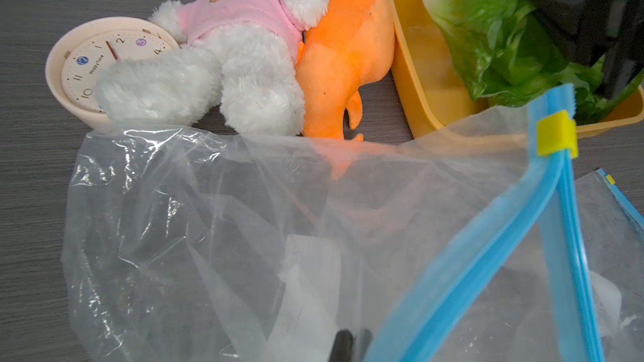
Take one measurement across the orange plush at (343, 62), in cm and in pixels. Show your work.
Actual size: about 10.4 cm
Opposite edges: (301, 44), (381, 79)
Apparent size = sqrt((381 - 301)^2 + (79 - 44)^2) = 87 px
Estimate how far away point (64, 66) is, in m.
0.281
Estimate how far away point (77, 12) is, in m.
0.339
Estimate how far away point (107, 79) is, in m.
0.221
